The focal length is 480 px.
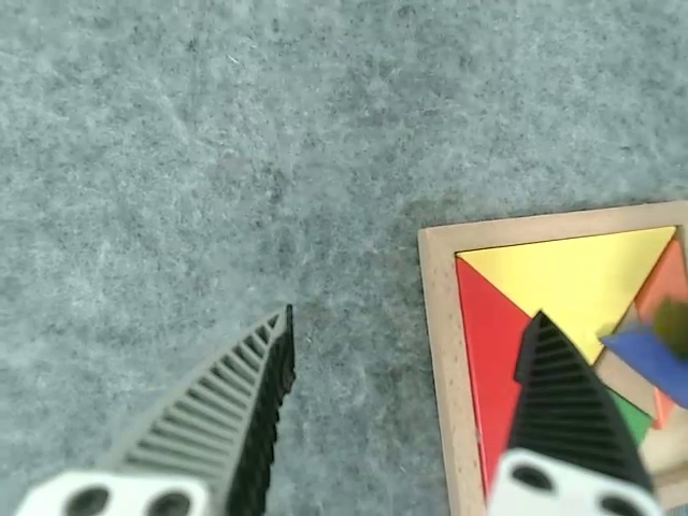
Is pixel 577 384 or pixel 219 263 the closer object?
pixel 577 384

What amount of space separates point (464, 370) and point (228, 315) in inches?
3.35

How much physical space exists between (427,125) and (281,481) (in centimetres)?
13.7

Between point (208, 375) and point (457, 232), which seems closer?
point (208, 375)

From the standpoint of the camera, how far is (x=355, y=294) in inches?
6.84

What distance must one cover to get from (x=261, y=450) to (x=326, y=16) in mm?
150

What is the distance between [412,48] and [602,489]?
0.525ft

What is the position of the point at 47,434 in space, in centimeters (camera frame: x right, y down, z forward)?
(-9.0, 5.4, 14.9)

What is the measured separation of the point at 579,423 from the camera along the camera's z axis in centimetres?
8.3

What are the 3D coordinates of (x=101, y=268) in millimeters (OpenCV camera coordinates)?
(-76, 3, 154)

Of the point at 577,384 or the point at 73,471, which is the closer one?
the point at 577,384

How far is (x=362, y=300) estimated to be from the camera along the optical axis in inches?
6.87

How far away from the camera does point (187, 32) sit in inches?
6.48

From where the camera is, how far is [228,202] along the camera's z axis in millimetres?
165

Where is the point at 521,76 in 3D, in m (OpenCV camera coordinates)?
(0.071, -0.072, 0.194)

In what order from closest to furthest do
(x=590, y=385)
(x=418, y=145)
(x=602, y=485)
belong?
(x=602, y=485), (x=590, y=385), (x=418, y=145)

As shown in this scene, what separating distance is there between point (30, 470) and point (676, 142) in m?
0.272

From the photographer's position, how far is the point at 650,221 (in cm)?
19.4

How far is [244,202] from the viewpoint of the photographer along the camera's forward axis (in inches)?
6.54

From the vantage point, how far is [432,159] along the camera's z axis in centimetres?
18.3

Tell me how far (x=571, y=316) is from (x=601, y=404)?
105mm

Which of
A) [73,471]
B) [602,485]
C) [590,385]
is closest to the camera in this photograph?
[602,485]

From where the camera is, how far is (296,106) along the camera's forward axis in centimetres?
17.2
